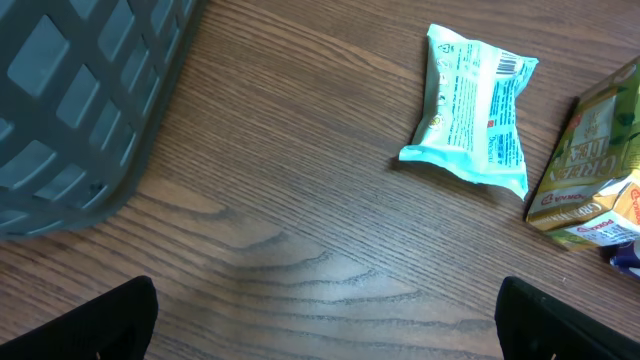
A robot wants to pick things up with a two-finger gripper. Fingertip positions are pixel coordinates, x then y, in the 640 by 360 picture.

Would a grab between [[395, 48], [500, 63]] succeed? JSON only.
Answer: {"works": false, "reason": "slips"}

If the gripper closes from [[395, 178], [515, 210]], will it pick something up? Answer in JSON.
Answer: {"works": false, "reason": "slips"}

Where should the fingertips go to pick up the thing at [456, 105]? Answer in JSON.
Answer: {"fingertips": [[411, 81], [519, 117]]}

